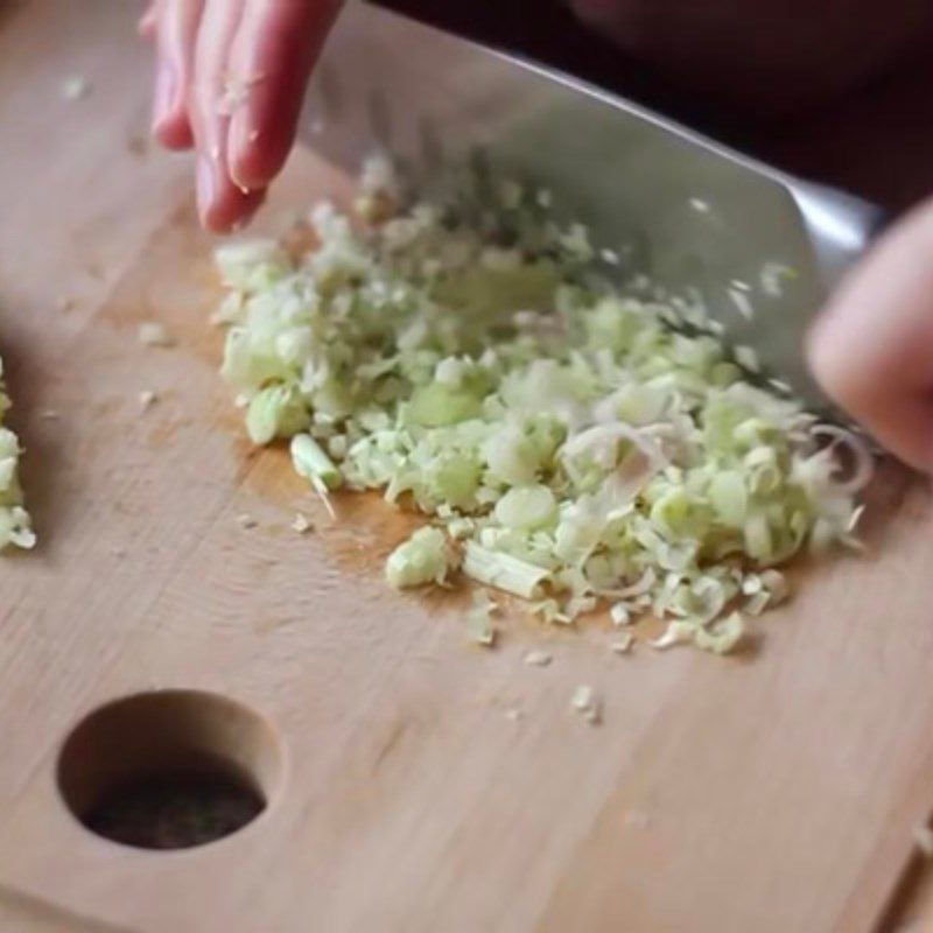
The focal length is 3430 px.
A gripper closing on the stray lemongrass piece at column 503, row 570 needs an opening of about 0.7 cm.
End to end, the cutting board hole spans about 4.4 cm.
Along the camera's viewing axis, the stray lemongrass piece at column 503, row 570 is 68.7 cm out.
